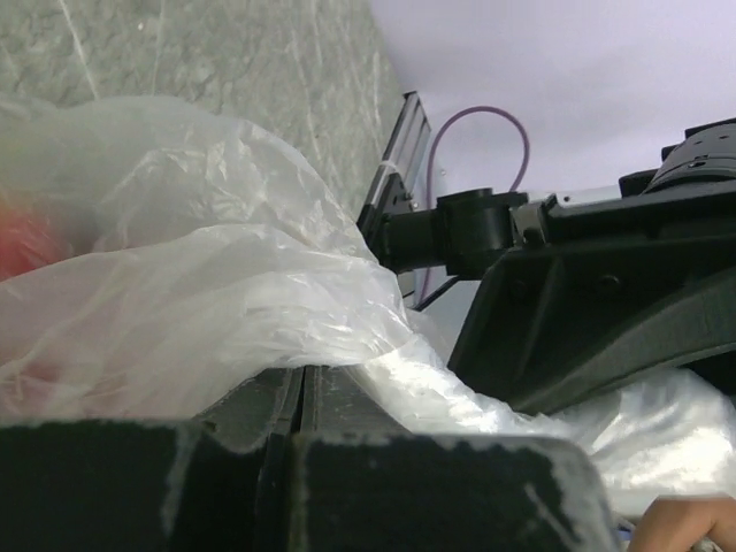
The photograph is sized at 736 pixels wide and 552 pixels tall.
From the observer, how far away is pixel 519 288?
174mm

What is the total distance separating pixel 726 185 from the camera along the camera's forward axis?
0.494 ft

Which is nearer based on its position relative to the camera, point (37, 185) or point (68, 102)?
point (37, 185)

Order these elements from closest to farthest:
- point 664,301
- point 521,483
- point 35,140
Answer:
1. point 521,483
2. point 664,301
3. point 35,140

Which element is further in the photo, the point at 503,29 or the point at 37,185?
the point at 503,29

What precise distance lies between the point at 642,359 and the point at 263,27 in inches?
15.04

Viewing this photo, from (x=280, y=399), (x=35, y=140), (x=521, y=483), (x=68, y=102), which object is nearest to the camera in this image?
(x=521, y=483)

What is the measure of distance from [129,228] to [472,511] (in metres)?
0.178

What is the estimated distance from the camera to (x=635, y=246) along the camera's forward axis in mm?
151

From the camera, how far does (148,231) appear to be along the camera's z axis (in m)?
0.178

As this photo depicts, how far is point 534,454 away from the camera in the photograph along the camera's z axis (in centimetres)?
3.4

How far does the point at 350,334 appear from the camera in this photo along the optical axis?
0.392 ft

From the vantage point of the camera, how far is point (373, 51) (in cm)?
61.0

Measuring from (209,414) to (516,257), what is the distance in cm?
12.9

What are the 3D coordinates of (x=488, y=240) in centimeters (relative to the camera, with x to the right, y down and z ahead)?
(11.1, -3.3, 47.4)

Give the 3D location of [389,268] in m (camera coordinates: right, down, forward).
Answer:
(0.022, -0.008, 0.545)

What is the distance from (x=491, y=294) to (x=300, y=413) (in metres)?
0.106

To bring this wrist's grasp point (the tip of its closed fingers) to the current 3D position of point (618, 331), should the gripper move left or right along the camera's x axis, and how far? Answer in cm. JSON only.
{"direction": "right", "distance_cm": 8.3}

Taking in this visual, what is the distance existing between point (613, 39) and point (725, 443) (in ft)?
2.044

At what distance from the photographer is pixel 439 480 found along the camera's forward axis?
0.105ft

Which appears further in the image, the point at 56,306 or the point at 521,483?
the point at 56,306

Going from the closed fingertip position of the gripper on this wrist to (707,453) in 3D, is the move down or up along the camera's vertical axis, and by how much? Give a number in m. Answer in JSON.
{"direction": "down", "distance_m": 0.029}

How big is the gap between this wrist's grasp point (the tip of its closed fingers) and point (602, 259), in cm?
9.3

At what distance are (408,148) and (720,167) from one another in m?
0.511

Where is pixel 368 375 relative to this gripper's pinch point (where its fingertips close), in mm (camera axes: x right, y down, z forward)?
(17, 5, -32)

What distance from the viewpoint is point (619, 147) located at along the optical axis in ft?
2.364

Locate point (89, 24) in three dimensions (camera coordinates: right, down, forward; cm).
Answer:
(-14.8, -13.3, 25.1)
